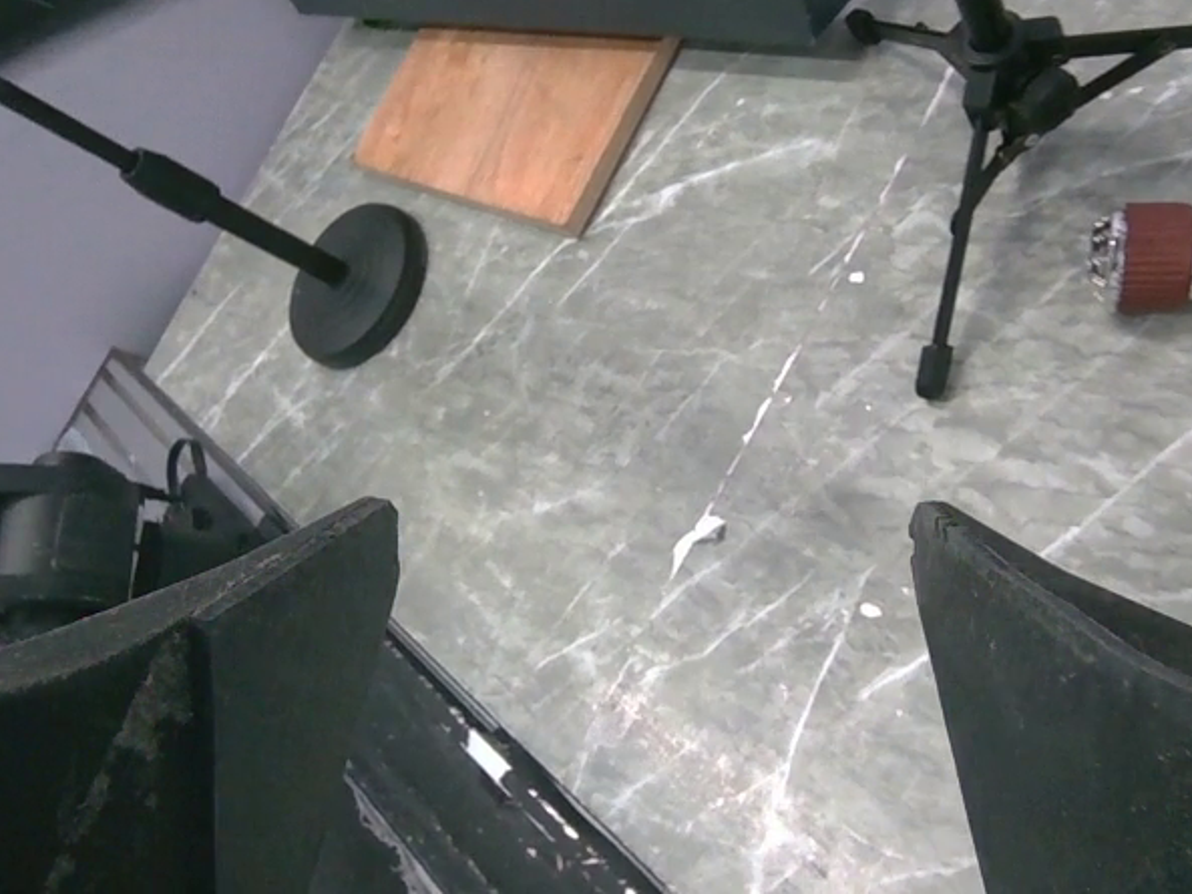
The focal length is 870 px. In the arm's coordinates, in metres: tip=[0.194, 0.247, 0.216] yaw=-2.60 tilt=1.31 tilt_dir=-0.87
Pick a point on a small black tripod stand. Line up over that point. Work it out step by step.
Small black tripod stand: at (362, 266)
Going straight down, the gripper lands at: (958, 649)
Offset right in the picture ≈ -0.325 m
Offset up in the picture ≈ 0.246 m
Picture right, in the arm's axes = (cos(yaw), sin(yaw)) = (cos(-2.60), sin(-2.60)) = (-0.857, -0.516)
Picture up, in the arm's axes = (-sin(yaw), cos(yaw)) = (0.516, -0.857)
Move = offset right · picture right + offset up · picture up = -0.325 · (-0.857, -0.516) + 0.246 · (0.516, -0.857) = (0.405, -0.043) m
Target = tip + move = (0.194, 0.247) + (0.405, -0.043) = (0.599, 0.204) m
Length of the move = √(0.405² + (-0.043)²) = 0.407 m
Lined up before moving (within 0.02 m)? 0.407 ≥ 0.02, so no
